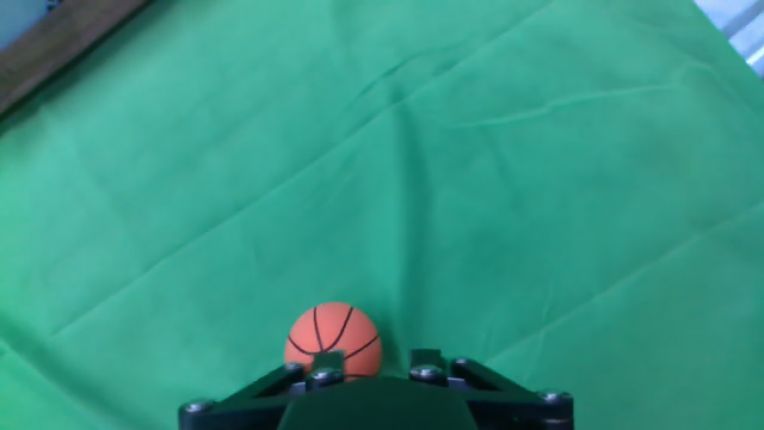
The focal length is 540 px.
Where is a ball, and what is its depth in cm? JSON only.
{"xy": [332, 327], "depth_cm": 31.6}
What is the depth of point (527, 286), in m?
0.35
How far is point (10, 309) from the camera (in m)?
0.38
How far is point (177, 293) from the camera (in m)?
0.37
